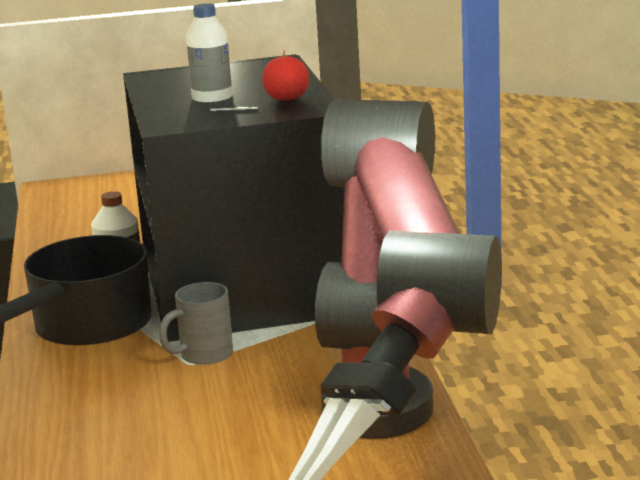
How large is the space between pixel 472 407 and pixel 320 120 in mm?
1381

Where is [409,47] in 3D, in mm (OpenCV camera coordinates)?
(348, -749, 5414)

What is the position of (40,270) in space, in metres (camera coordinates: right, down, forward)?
(-0.398, 0.043, 1.983)

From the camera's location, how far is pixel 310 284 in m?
1.90

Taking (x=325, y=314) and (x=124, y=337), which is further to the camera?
(x=124, y=337)

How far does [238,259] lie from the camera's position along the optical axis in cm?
186.9

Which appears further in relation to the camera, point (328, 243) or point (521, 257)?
point (521, 257)

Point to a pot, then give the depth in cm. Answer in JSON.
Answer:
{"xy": [88, 300], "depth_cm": 187.2}

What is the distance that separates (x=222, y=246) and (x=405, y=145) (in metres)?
0.40

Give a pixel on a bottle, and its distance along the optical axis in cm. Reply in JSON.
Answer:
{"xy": [208, 56], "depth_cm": 189.6}

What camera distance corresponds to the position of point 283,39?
8.320 feet

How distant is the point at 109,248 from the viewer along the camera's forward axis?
2.02m

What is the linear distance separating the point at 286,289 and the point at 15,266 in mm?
513

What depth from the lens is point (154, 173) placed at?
180.2 centimetres

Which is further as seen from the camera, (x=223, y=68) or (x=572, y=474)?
(x=572, y=474)

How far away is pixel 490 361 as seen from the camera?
10.674ft

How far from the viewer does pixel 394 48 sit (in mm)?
5445

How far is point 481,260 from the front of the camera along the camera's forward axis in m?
1.38

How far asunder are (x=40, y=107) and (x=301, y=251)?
0.83 meters
